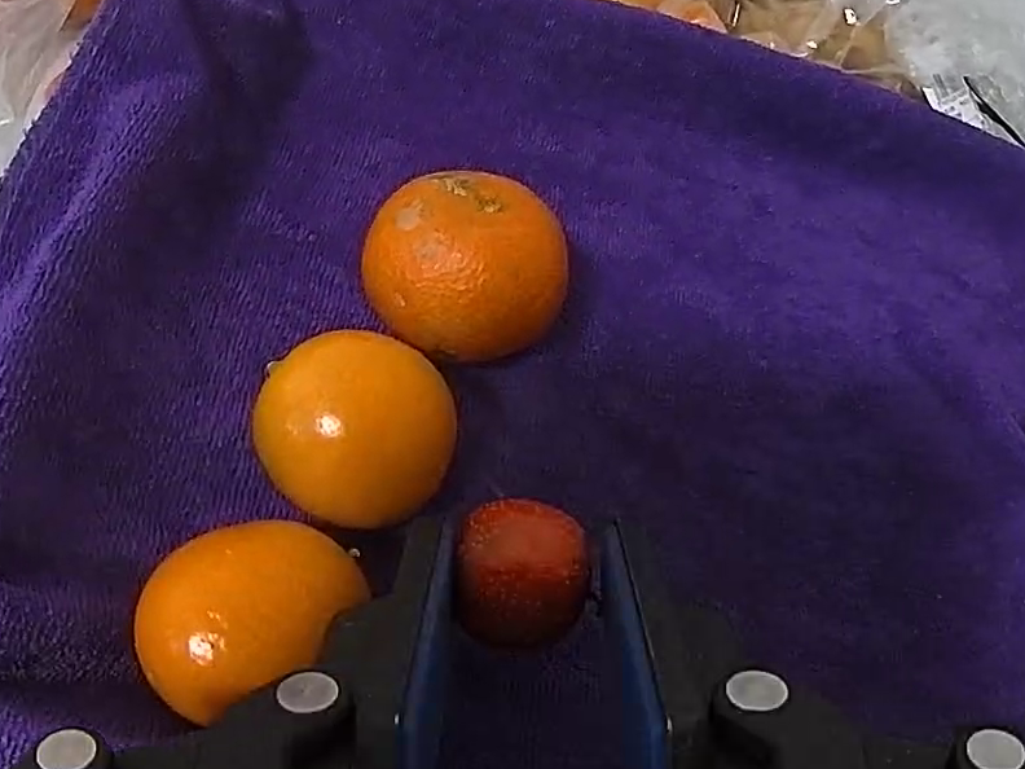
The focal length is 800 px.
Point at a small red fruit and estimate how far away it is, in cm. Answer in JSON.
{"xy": [522, 580], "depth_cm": 10.7}
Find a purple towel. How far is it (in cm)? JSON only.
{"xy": [799, 244], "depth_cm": 21.7}
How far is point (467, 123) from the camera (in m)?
0.21
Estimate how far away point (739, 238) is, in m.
0.21
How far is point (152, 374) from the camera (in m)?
0.13
